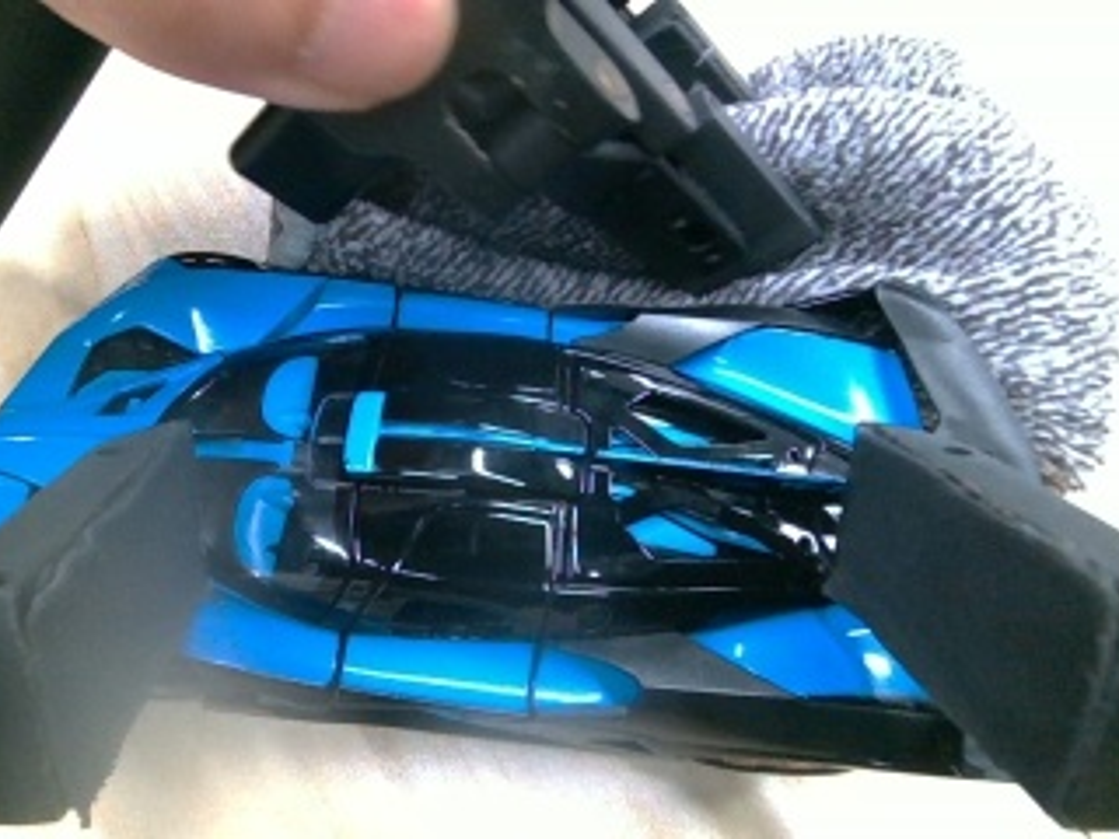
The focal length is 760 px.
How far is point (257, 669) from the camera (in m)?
0.094
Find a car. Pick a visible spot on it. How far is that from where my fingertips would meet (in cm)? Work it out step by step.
Where the fingertips would meet: at (510, 463), depth ≈ 11.2 cm
Car: at (519, 515), depth ≈ 9.3 cm
Ahead = object depth - fingertip depth = 9.3 - 11.2 = -1.9 cm
Right of the fingertips ≈ 0.0 cm
Down from the fingertips ≈ 0.5 cm
Distance = sqrt(ahead^2 + right^2 + down^2) = sqrt((-1.9)^2 + 0.0^2 + 0.5^2) = 2.0 cm
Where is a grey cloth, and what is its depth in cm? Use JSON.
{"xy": [952, 218], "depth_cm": 11.5}
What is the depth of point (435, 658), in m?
0.094
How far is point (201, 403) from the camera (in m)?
0.111
